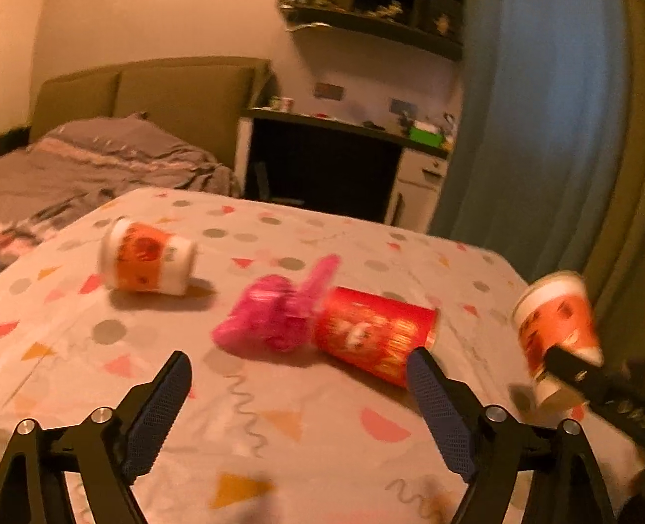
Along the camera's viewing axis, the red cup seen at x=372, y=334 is 7.8 inches out.
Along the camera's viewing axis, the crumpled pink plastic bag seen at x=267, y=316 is 8.1 inches out.
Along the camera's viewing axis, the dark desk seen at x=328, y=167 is 57.4 inches out.
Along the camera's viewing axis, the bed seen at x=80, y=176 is 35.4 inches out.
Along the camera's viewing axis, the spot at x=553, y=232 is 21.3 inches out.
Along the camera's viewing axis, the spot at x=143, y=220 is 15.4 inches out.
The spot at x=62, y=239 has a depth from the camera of 11.8 inches.
